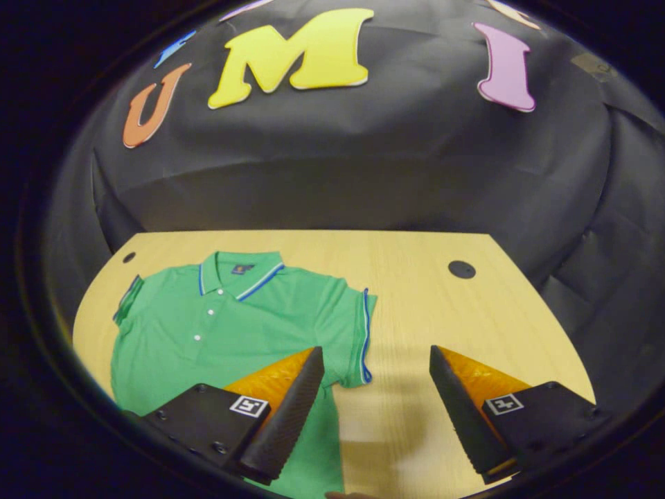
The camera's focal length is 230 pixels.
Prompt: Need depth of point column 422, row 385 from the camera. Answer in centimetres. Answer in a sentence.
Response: Point column 422, row 385 has a depth from the camera of 19.0 centimetres.

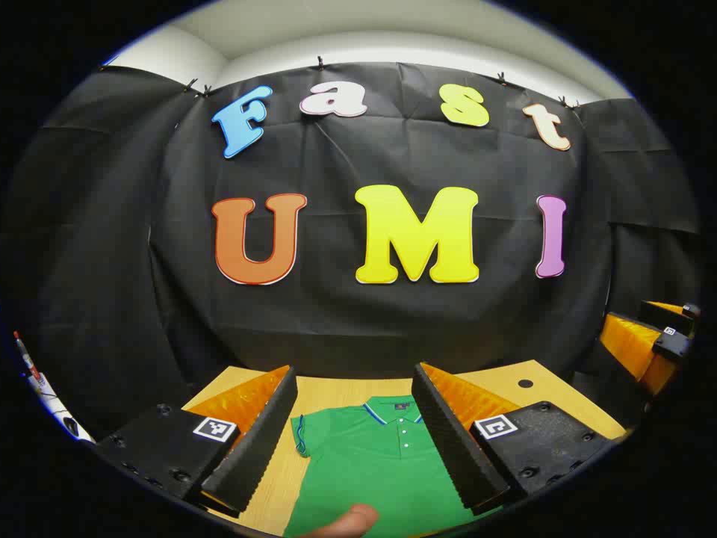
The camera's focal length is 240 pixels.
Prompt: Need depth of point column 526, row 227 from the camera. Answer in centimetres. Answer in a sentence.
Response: Point column 526, row 227 has a depth from the camera of 61.2 centimetres.

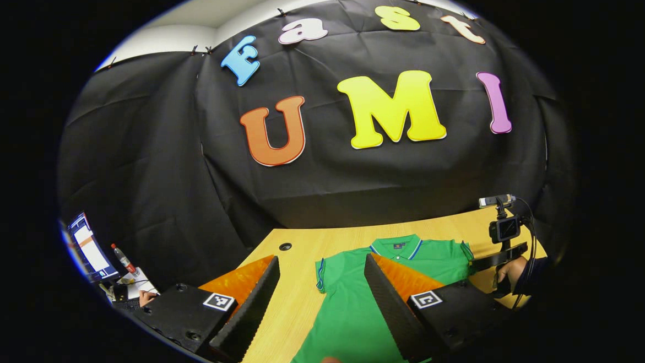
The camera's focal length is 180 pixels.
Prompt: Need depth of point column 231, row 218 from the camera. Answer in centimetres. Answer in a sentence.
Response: Point column 231, row 218 has a depth from the camera of 78.0 centimetres.

